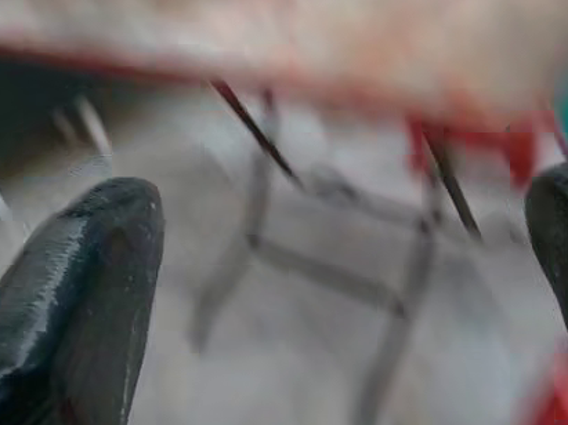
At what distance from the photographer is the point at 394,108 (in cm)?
33.2

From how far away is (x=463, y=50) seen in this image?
0.368 meters

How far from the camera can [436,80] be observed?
0.342 metres

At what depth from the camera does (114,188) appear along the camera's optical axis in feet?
0.284

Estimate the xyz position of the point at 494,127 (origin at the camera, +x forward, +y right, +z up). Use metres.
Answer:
(0.307, 0.116, 0.047)

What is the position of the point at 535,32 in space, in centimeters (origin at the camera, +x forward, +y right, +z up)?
(37.6, 16.9, 12.1)

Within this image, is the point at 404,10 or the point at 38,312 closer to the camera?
the point at 38,312

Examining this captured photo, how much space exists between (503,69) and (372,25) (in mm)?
126

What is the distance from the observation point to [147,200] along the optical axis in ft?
0.299

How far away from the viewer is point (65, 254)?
2.63 inches

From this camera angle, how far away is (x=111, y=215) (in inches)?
3.03

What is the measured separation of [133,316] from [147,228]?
0.015m

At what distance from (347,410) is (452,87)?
71.7 centimetres

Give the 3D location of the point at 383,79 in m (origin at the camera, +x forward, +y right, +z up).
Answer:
(0.350, 0.062, 0.083)

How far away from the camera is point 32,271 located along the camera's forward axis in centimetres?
6.5

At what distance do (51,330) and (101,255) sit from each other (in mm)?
13

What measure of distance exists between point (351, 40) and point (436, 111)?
0.117 meters

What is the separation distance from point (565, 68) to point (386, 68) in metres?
0.111

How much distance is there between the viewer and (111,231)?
7.4 centimetres
